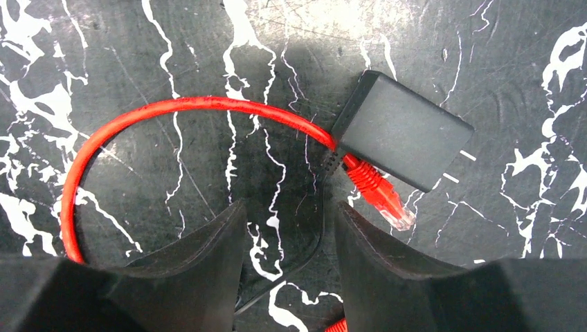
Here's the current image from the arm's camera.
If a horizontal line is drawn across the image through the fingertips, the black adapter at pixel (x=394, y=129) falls above it.
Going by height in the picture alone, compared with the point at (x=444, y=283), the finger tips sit higher.
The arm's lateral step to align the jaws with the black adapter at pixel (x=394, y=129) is 50 millimetres to the right.
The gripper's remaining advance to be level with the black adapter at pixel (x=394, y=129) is 9 millimetres.
